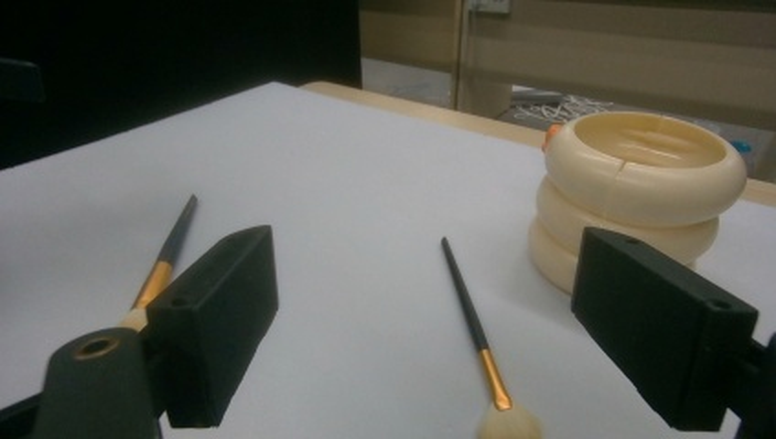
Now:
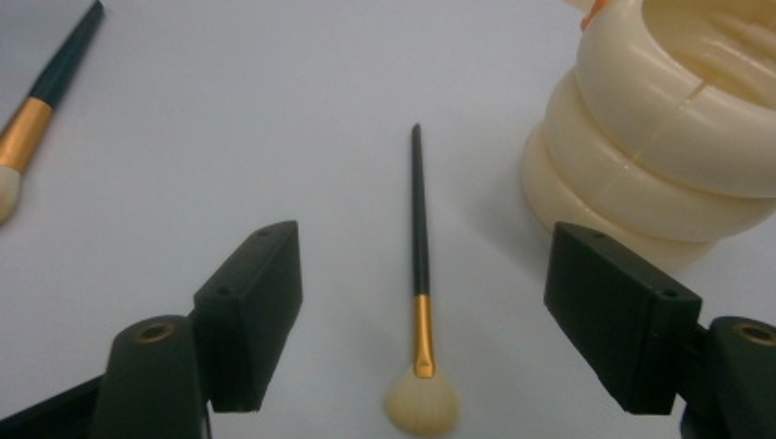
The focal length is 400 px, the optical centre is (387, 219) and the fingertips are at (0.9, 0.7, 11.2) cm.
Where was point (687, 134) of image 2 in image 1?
[628, 192]
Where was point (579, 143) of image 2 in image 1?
[565, 217]
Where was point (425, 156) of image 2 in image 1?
[456, 258]
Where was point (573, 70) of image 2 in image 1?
[546, 176]
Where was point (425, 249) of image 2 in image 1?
[475, 317]
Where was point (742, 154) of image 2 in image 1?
[666, 196]
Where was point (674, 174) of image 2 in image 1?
[633, 220]
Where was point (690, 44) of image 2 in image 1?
[615, 149]
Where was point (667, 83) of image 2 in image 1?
[604, 166]
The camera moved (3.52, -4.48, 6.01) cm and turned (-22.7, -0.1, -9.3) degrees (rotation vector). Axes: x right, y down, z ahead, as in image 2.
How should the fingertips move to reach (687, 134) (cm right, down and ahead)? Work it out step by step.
Match in image 1: (628, 192)
Lens distortion: small
Corrected for the turn = (628, 192) rotated by (22.7, 0.1, 9.3) degrees = (666, 66)
Parallax in y = 66 − 134 = -68 px
Pixels from centre = 66 − 219 = -153 px
Depth = (focal length × move down − pixels from centre × move ahead) / parallax = (400 × (-4.48) − (-153) × 6.01) / (-68) = (-1792 − (-919.53)) / (-68) = -872.47 / (-68) = 12.8 cm
Right of the camera = (x − centre x) × depth / focal length = (687 − 387) × 12.8 / 400 = 9.6 cm
Down from the camera = (y − centre y) × depth / focal length = (134 − 219) × 12.8 / 400 = -2.7 cm
From the fingertips = (right, down, depth) − fingertips = (9.6, -2.7, 12.8) − (0.9, 0.7, 11.2) = (8.7, -3.4, 1.6) cm
Between the fingers? no
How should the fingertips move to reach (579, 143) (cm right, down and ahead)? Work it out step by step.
Match in image 1: (565, 217)
Lens distortion: small
Corrected for the turn = (565, 217) rotated by (22.7, 0.1, 9.3) degrees = (590, 83)
Parallax in y = 83 − 143 = -60 px
Pixels from centre = 83 − 219 = -136 px
Depth = (focal length × move down − pixels from centre × move ahead) / parallax = (400 × (-4.48) − (-136) × 6.01) / (-60) = (-1792 − (-817.36)) / (-60) = -974.64 / (-60) = 16.2 cm
Right of the camera = (x − centre x) × depth / focal length = (579 − 387) × 16.2 / 400 = 7.8 cm
Down from the camera = (y − centre y) × depth / focal length = (143 − 219) × 16.2 / 400 = -3.1 cm
From the fingertips = (right, down, depth) − fingertips = (7.8, -3.1, 16.2) − (0.9, 0.7, 11.2) = (6.9, -3.8, 5.0) cm
Between the fingers? no
